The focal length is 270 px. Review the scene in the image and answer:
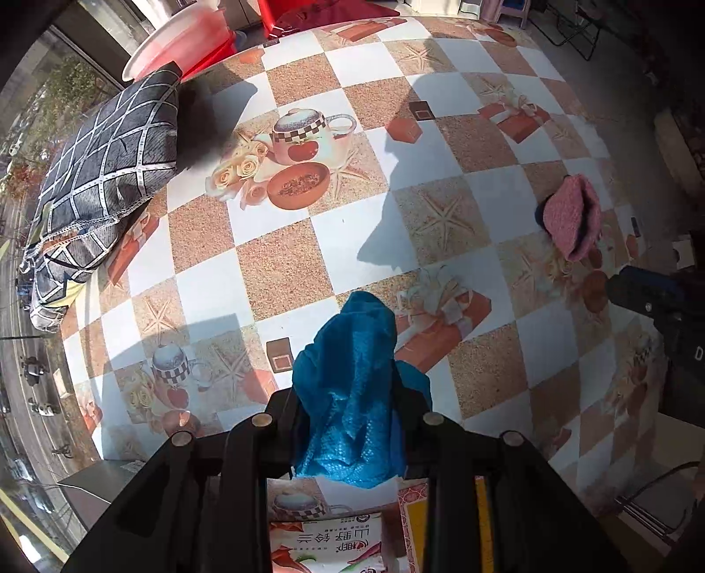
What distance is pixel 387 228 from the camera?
0.648ft

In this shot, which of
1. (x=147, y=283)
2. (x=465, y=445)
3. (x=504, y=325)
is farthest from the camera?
(x=147, y=283)

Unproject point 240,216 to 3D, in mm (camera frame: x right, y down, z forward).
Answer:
(-88, -70, 206)

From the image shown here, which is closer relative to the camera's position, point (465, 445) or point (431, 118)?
point (465, 445)

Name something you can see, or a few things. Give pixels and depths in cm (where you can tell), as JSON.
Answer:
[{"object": "pink basin", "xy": [176, 44]}, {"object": "hat", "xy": [570, 220]}, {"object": "blue cloth", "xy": [357, 344], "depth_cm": 9.0}, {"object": "patterned table", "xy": [273, 264], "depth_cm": 20.3}]

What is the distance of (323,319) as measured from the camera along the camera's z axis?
0.654 ft

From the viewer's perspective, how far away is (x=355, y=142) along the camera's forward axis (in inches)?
7.90

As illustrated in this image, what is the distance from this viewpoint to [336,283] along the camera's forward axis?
199 millimetres

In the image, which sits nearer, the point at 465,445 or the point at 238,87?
the point at 465,445

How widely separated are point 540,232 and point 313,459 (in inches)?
9.48

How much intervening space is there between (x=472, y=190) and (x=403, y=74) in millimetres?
146

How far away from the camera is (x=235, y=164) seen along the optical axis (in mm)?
208

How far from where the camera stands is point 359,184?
200 mm

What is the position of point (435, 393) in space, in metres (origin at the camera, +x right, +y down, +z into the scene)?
(0.069, 0.071, 0.192)

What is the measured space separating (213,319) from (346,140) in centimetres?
18.8

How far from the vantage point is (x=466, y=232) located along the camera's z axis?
0.19 meters

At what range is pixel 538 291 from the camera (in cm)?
18.8

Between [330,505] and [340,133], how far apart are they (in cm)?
33.0
